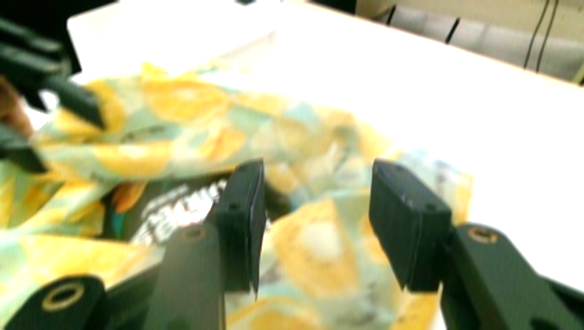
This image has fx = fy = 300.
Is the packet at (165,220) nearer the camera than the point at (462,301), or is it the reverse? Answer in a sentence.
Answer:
The point at (462,301) is closer to the camera.
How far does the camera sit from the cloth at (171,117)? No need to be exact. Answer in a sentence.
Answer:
I'd estimate 8 inches.
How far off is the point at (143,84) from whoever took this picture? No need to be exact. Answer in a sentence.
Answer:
I'd say 8 inches.
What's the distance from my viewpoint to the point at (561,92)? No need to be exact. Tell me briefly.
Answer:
13 inches from the camera.
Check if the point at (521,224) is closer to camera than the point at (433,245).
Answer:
No.
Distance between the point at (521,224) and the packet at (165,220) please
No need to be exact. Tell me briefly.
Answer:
Approximately 10 inches.
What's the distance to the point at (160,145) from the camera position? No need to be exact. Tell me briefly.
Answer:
About 8 inches from the camera.
